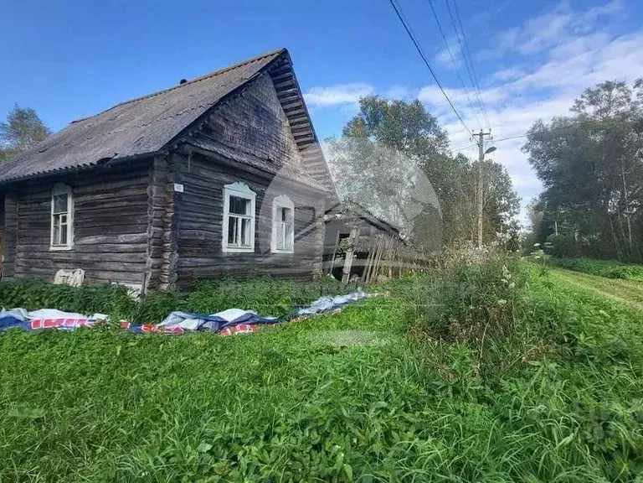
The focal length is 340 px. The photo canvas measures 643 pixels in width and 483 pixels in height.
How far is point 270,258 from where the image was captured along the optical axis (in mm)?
9930

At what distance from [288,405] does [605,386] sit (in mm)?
2506

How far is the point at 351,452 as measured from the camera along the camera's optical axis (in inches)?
78.8

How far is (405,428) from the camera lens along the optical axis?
2233 mm

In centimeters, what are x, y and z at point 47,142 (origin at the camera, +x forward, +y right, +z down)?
(1260, -948, -344)

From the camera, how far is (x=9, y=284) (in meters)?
8.98

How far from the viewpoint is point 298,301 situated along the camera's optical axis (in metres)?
8.16

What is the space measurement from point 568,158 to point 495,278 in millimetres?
30965

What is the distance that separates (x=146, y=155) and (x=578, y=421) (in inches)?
295

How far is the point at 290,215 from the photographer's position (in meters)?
10.8

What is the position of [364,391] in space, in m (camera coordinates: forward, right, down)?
(2.66, 0.35, 1.19)

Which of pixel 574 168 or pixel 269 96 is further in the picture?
pixel 574 168

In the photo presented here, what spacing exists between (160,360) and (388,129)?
73.7 feet

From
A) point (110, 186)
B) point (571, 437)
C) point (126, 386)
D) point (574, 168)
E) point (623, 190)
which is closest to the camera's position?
point (571, 437)

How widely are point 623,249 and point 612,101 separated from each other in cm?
1266

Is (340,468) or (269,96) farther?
(269,96)

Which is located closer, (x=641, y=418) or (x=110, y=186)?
(x=641, y=418)

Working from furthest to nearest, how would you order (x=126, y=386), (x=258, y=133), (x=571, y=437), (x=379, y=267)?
(x=379, y=267) > (x=258, y=133) > (x=126, y=386) > (x=571, y=437)

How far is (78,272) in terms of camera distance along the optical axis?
8.56 metres

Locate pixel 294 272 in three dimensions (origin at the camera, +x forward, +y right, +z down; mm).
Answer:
(10774, -804, 961)

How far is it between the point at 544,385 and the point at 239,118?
30.1 feet

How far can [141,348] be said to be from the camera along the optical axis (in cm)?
474

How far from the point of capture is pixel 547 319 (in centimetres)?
347
